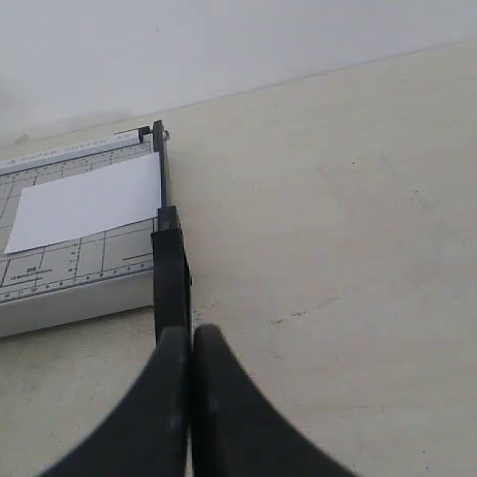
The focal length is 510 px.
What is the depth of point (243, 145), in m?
0.55
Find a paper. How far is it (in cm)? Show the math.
Location: (67, 209)
Opposite edges: (13, 223), (159, 183)
Apparent size = √((159 − 13)² + (223 − 183)²) = 151 px
True size ≈ 13.2 cm
Depth = focal length × true size ÷ apparent size = 510 × 13.2 ÷ 151 = 44.6 cm
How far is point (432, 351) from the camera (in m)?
0.30
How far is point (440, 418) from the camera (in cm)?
26.9
